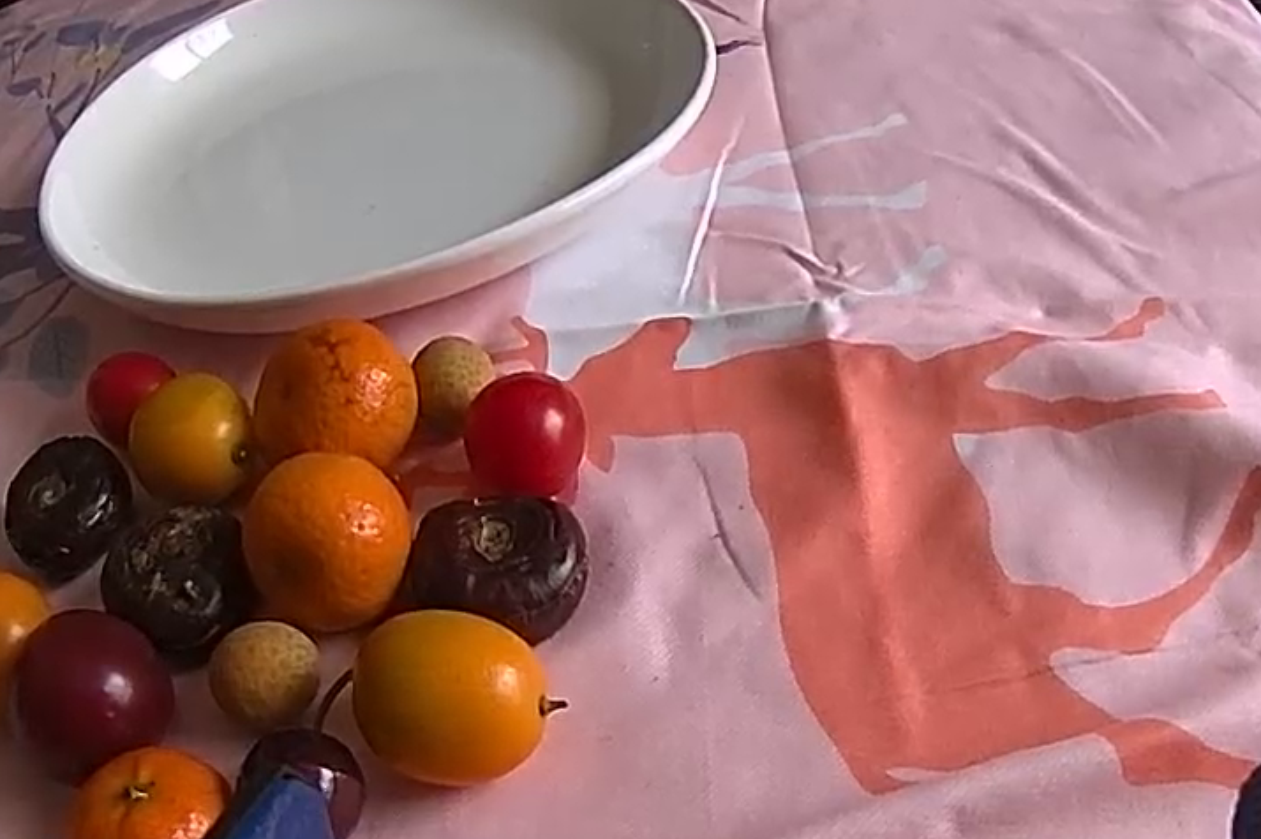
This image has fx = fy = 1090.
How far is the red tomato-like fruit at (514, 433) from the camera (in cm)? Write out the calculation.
Actual size ≈ 3.1 cm
Opposite edges: (464, 429), (587, 440)
Size in the image = √((587 - 464)² + (440 - 429)²) = 123 px
Depth = focal length · actual size / size in the image = 1090 · 3.1 / 123 = 27.5 cm
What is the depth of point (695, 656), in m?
0.239
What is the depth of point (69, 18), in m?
0.513
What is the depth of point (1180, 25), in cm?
45.1
